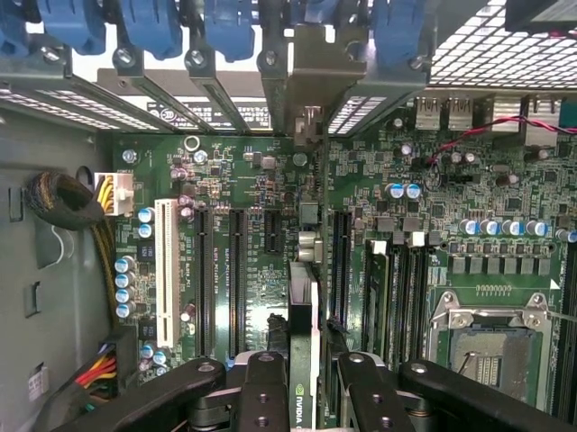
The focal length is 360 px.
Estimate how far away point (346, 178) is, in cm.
21.0
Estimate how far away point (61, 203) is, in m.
0.151
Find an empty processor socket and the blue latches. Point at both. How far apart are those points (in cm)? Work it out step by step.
Empty processor socket: at (487, 351), depth ≈ 21.8 cm
Blue latches: at (226, 28), depth ≈ 8.6 cm
Offset across the image ≈ 18.9 cm
Depth offset = 21.8 − 8.6 = 13.2 cm
Distance = √(offset across the image² + depth offset²) = √(18.9² + 13.2²) = 23.1 cm
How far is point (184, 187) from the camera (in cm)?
20.9
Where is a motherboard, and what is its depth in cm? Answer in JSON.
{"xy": [251, 180], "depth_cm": 21.0}
